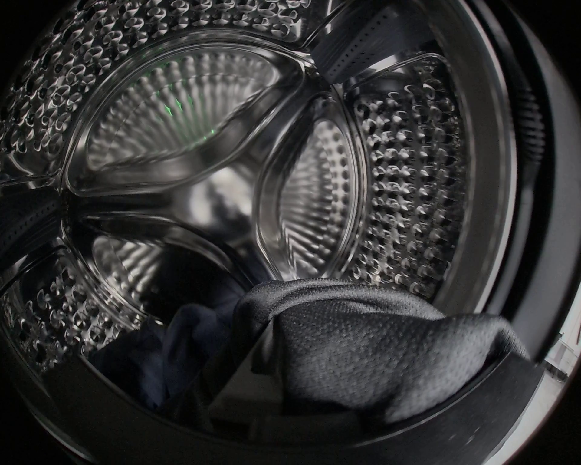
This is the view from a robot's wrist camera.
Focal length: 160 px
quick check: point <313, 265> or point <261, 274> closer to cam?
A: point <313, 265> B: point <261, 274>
B
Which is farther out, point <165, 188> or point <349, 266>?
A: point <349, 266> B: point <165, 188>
A
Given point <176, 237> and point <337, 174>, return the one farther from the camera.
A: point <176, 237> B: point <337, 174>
B
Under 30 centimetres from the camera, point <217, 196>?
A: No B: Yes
B
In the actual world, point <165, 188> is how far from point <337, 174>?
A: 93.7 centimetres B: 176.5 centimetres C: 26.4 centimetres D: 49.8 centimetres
C
